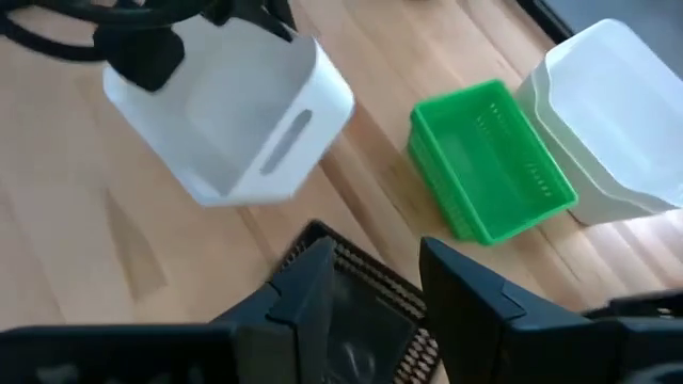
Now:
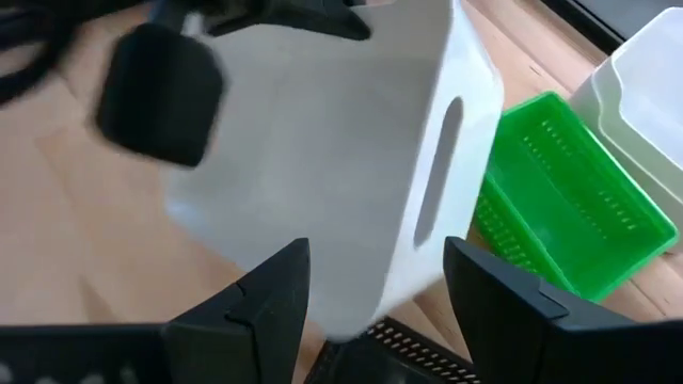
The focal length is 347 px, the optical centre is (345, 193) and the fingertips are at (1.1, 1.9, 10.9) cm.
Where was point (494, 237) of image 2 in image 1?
[435, 187]
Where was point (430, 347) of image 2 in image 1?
[369, 262]
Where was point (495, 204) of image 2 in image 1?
[437, 162]
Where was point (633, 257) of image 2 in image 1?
[541, 210]
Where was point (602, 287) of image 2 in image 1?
[511, 228]
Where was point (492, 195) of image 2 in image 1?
[435, 155]
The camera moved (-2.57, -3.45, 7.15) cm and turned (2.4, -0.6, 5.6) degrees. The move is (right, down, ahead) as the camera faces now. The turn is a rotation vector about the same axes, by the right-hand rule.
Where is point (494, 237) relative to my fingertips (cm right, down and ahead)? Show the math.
Same point in image 1: (435, 187)
Lens distortion: small
Without the rotation = (435, 187) rotated by (-2.4, 0.6, -5.6) degrees = (439, 193)
Disparity in x = 439 - 494 = -55 px
Pixels from centre = 439 - 345 = 94 px
Depth = (focal length × move right - pixels from centre × move ahead) / disparity = (347 × (-2.57) - 94 × 7.15) / (-55) = (-891.79 - 672.1) / (-55) = -1563.89 / (-55) = 28.4 cm
Right of the camera = (x - centre x) × depth / focal length = (494 - 345) × 28.4 / 347 = 12.2 cm
Down from the camera = (y - centre y) × depth / focal length = (237 - 193) × 28.4 / 347 = 3.6 cm
From the fingertips = (right, down, depth) - fingertips = (12.2, 3.6, 28.4) - (1.1, 1.9, 10.9) = (11.1, 1.7, 17.5) cm
Would the fingertips close on that exact spot? no
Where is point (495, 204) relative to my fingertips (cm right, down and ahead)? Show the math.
Same point in image 1: (437, 162)
Lens distortion: small
Without the rotation = (437, 162) rotated by (-2.4, 0.6, -5.6) degrees = (438, 168)
Disparity in x = 438 - 495 = -57 px
Pixels from centre = 438 - 345 = 93 px
Depth = (focal length × move right - pixels from centre × move ahead) / disparity = (347 × (-2.57) - 93 × 7.15) / (-57) = (-891.79 - 664.95) / (-57) = -1556.74 / (-57) = 27.3 cm
Right of the camera ≈ 12.0 cm
Down from the camera ≈ 0.8 cm
From the fingertips = (right, down, depth) - fingertips = (12.0, 0.8, 27.3) - (1.1, 1.9, 10.9) = (10.9, -1.1, 16.4) cm
Would the fingertips close on that exact spot? no
